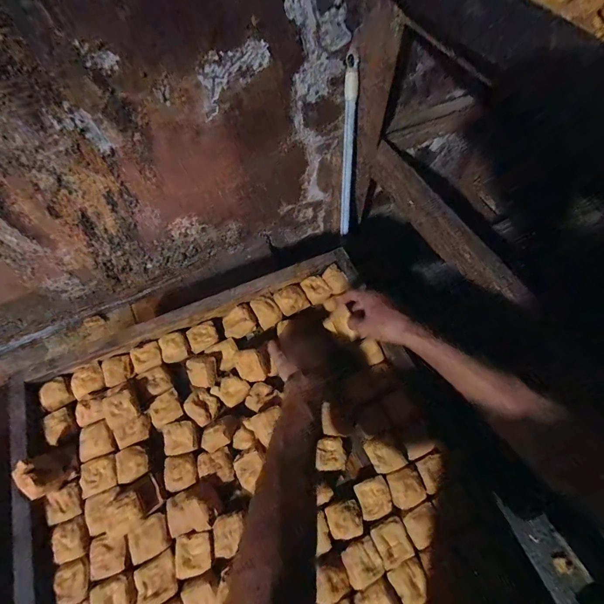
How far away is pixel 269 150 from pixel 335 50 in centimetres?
22.4

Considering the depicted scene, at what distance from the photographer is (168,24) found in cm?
51.1

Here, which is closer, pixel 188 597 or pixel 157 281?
pixel 188 597

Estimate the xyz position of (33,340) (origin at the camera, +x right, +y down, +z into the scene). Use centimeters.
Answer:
(-69.8, 10.1, 89.3)

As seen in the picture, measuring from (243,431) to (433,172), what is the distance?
3.096ft

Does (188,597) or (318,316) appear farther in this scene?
(318,316)

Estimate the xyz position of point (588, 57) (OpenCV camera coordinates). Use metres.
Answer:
(0.321, -0.275, 0.385)

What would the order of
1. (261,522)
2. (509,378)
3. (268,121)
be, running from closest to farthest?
(261,522)
(509,378)
(268,121)

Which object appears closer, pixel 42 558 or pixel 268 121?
pixel 42 558

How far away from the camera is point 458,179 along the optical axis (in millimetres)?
1054

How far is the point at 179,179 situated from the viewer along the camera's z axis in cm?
72.6

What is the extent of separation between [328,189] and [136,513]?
2.668 feet

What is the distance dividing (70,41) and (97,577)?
71.6cm

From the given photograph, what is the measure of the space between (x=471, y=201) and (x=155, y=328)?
994 mm

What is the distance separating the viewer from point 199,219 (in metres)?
0.832

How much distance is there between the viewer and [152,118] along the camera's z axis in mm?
597

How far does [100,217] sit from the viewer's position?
70.6cm

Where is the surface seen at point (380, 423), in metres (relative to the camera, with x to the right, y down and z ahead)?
(0.126, 0.195, 0.549)

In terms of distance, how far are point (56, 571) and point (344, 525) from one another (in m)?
0.376

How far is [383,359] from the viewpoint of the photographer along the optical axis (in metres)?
0.578

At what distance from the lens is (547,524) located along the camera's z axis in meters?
0.496

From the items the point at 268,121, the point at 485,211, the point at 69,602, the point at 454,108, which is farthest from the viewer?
the point at 485,211

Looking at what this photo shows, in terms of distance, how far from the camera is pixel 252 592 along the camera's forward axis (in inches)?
10.09
